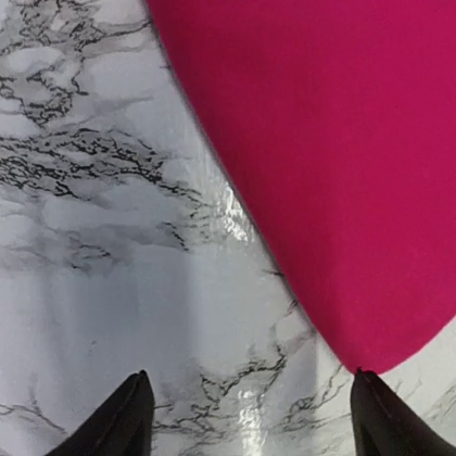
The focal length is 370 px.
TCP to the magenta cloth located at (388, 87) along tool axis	6.4 centimetres
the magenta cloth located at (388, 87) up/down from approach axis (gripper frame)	7.4 centimetres up
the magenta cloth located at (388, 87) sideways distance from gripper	4.9 centimetres to the right
